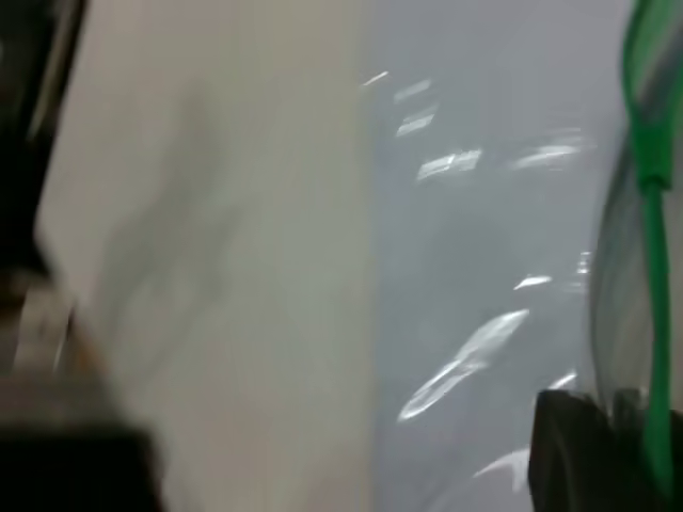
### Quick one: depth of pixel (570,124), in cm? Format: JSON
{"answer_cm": 22.5}

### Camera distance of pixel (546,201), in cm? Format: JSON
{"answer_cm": 23.0}

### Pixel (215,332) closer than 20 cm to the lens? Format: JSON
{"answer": false}

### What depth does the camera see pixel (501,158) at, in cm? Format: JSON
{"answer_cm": 24.6}

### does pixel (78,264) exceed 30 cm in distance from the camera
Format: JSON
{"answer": true}

